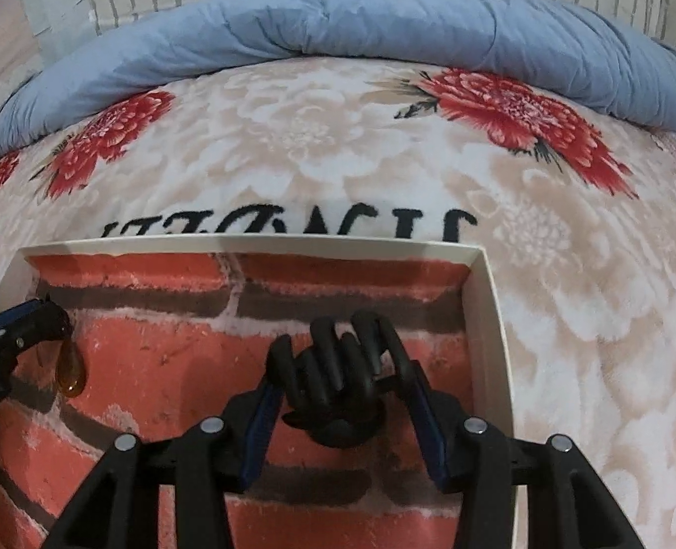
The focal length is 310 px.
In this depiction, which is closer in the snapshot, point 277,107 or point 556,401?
point 556,401

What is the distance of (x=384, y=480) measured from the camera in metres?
0.100

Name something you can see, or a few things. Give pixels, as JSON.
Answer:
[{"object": "amber drop pendant", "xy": [70, 371]}]

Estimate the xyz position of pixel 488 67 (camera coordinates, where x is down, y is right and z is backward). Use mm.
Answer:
(-302, 214, -328)

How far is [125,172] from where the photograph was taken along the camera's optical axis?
234mm

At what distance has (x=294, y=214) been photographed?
17.9 cm

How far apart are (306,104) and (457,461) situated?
307 mm

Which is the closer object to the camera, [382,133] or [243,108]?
[382,133]

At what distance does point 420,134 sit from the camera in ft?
0.747

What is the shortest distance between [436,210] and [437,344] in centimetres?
8.6

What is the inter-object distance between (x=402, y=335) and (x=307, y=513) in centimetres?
8.8

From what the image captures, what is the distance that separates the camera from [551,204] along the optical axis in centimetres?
17.4

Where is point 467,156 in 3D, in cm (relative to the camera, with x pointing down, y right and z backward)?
(-9.1, 9.8, -20.6)

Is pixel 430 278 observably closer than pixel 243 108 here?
Yes

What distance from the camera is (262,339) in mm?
136

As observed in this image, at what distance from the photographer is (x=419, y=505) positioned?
9.3 centimetres

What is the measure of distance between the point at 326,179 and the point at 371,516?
18.9 centimetres

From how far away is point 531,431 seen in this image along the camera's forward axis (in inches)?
4.21
